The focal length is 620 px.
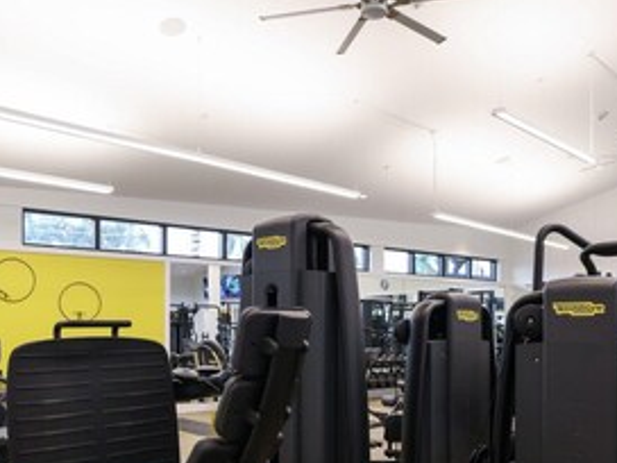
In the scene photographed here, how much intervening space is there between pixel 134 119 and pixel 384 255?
21.6 ft

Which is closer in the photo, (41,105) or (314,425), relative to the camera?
(314,425)

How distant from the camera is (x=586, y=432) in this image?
215cm

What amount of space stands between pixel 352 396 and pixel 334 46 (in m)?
4.81

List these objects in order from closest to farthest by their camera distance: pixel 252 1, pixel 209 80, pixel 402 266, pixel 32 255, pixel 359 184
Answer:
pixel 252 1 → pixel 209 80 → pixel 32 255 → pixel 359 184 → pixel 402 266

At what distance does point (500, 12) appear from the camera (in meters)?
6.36

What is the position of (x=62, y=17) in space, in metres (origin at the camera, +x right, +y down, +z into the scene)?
(-2.00, -1.68, 5.24)

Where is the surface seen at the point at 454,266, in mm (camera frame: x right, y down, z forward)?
(3214, 860, 13847)

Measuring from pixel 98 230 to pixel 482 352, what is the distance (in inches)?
278

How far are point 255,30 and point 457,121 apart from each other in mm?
3547

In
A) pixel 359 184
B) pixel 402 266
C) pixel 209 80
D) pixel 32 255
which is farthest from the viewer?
pixel 402 266

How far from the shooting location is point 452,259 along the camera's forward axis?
13.8 metres

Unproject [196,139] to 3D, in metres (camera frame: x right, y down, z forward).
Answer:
(-1.35, -1.04, 7.59)

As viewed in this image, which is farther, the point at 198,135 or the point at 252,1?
the point at 198,135

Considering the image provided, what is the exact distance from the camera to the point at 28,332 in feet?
26.2

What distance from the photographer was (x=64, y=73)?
597 centimetres

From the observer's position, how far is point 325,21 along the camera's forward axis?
6.03 meters

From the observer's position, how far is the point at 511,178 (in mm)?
10817

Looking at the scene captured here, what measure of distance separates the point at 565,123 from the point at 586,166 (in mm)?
1567

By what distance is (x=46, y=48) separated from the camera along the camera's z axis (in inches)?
220

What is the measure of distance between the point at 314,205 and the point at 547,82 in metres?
4.43

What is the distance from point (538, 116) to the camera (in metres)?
8.73

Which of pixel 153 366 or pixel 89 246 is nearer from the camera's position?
pixel 153 366
